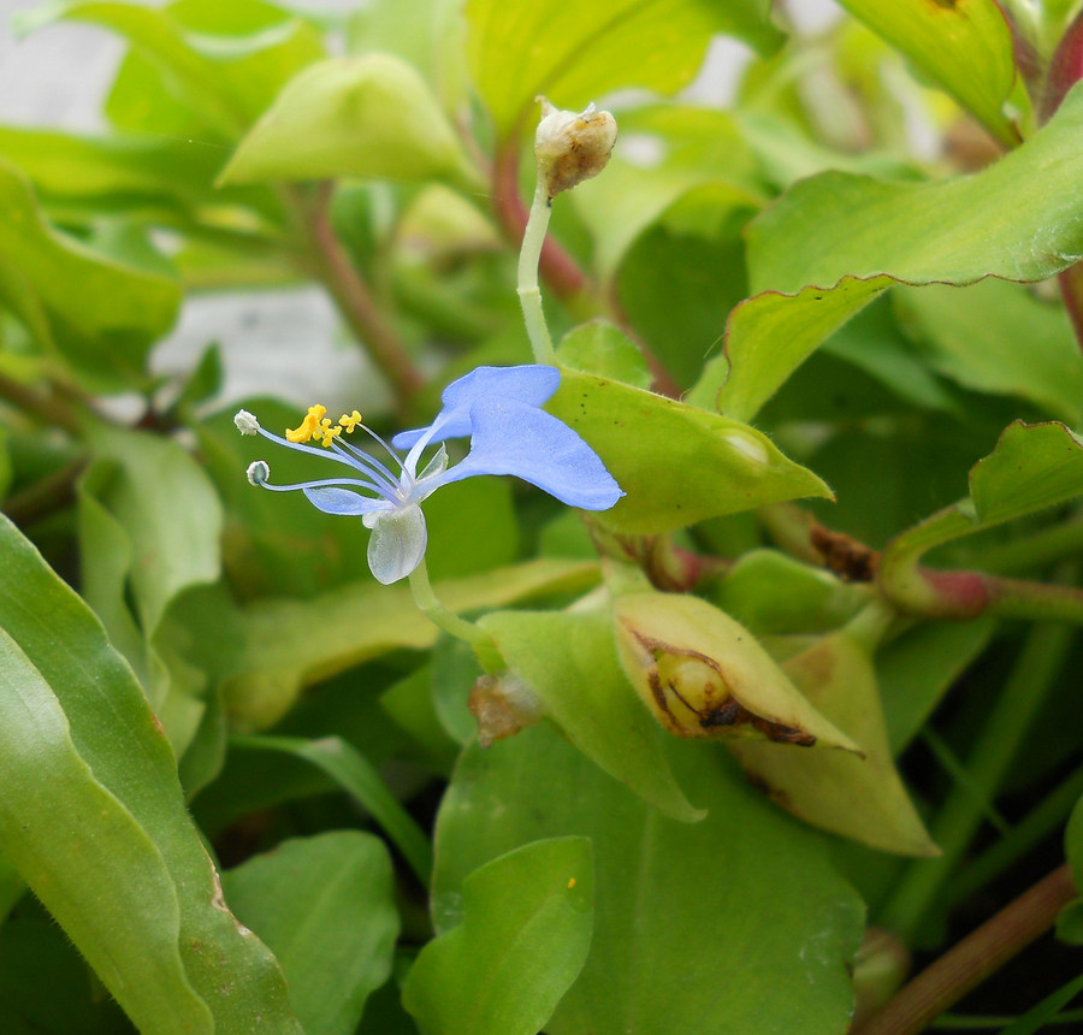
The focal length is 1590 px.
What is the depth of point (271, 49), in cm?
14.7
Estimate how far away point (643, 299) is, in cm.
15.3
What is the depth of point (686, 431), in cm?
10.0
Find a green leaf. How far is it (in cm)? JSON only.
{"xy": [364, 632], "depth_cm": 13.6}
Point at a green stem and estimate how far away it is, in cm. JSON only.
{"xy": [982, 776], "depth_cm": 13.5}
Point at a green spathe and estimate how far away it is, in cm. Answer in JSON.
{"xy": [351, 126], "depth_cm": 12.9}
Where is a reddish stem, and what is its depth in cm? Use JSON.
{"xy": [560, 261], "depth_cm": 14.4}
